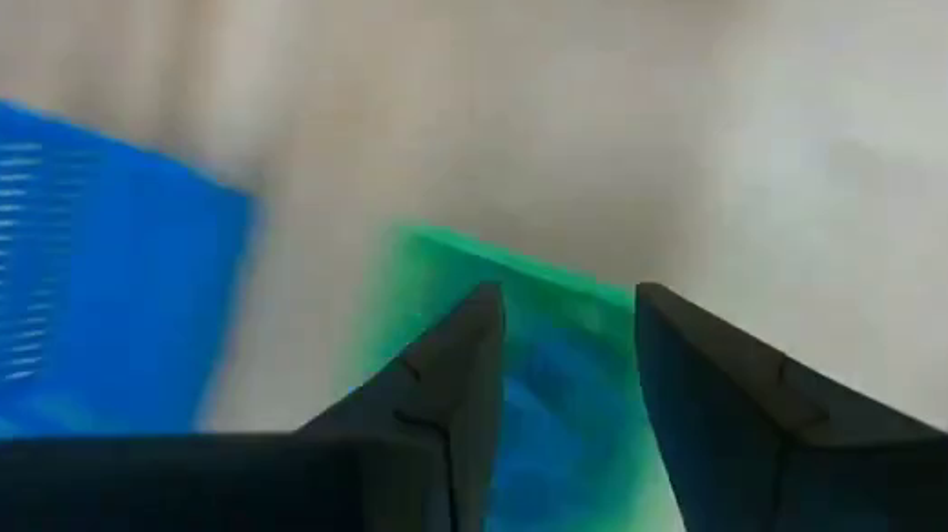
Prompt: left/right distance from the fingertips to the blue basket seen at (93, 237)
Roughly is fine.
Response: About 22 cm left, I think.

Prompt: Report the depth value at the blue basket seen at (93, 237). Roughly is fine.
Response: 29 cm or so.

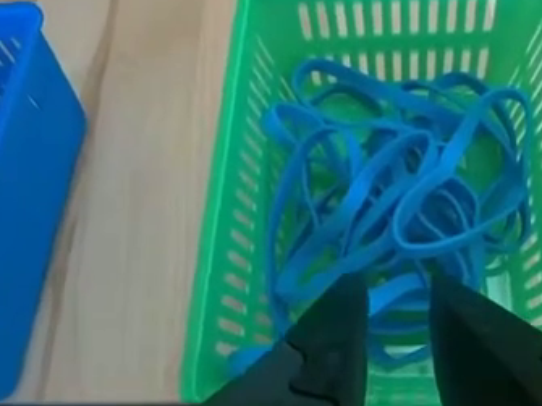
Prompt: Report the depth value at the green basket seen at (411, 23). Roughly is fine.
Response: 20 cm or so.

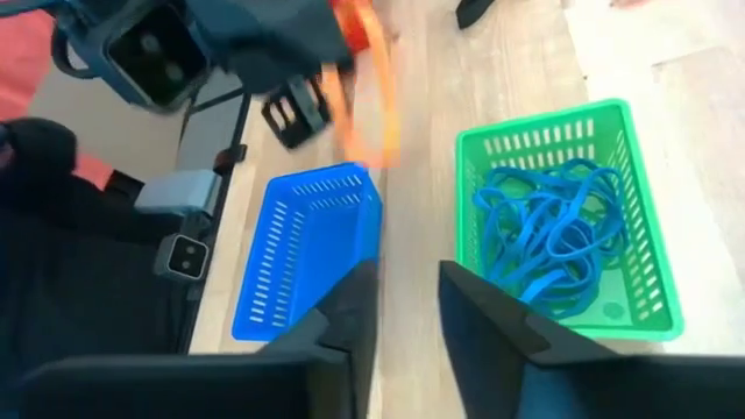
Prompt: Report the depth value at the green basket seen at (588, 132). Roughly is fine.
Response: 27 cm or so.

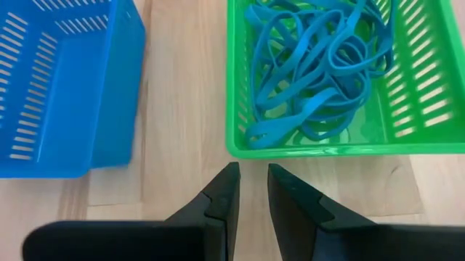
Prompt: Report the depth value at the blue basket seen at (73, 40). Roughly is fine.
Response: 22 cm or so.

